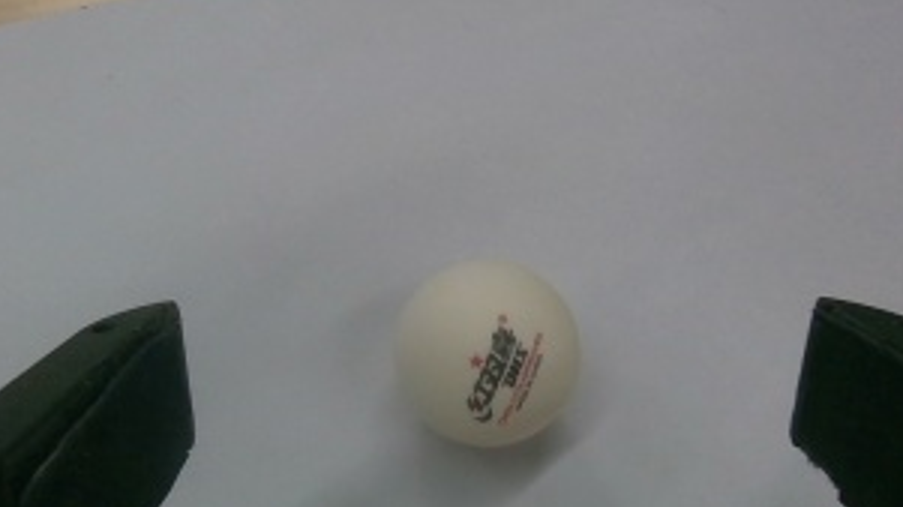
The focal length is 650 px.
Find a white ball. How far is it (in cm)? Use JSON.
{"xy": [484, 337], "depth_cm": 12.4}
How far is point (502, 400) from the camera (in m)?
0.123
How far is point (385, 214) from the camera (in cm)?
19.2
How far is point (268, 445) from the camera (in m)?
0.146
